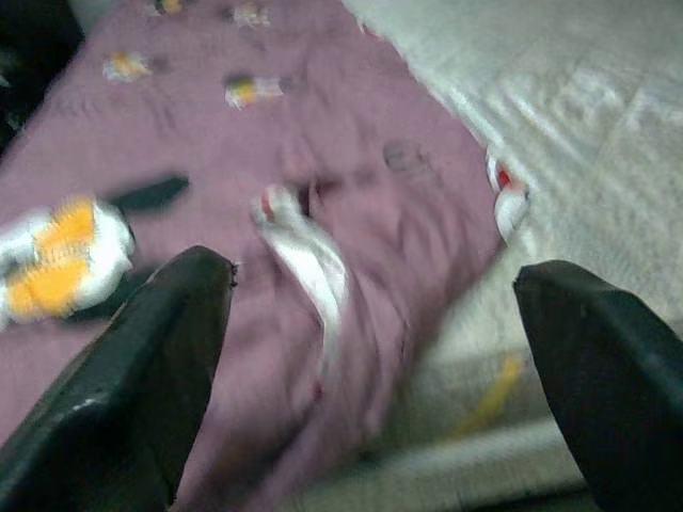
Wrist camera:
1. Guess how far point 354,269 is from the lens.
31.3 cm
2. please estimate depth for point 255,448
25.7 cm
3. Check whether the distance from the camera to point 377,185 exceeds 90 cm. Reply YES or NO.
NO
4. please estimate depth for point 238,371
28.0 cm
5. Give the depth of point 533,208 relative to the camera.
45.4 cm
6. Tell me how far into the scene point 284,25 sits, measured from the camera.
97.0 cm
7. the depth at point 635,132?
54.6 cm
